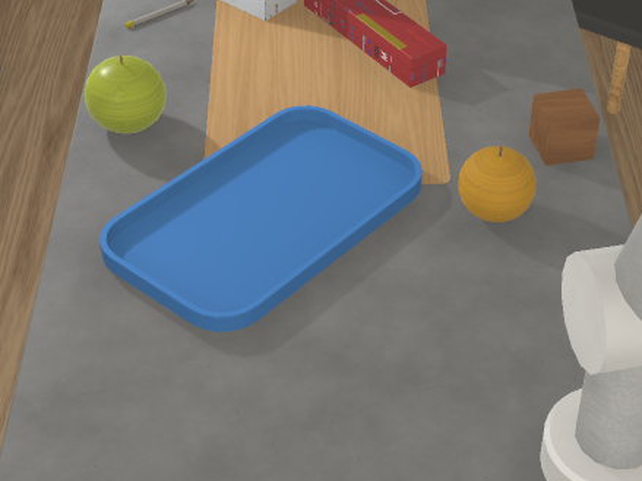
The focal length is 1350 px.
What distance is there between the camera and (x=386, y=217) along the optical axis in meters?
1.239

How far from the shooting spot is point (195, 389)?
1090mm

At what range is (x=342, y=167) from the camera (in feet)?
4.256

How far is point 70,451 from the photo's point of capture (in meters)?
1.045

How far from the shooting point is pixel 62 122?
2773 mm

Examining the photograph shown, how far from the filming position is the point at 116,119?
1.304m

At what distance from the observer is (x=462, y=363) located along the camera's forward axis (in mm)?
1108

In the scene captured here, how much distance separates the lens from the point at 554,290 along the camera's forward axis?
1.172 metres

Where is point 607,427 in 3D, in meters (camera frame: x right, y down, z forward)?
(0.204, 0.134, 0.956)

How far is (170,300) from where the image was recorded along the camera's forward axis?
1.149m

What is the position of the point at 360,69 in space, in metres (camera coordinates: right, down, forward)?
(0.041, -0.181, 1.427)
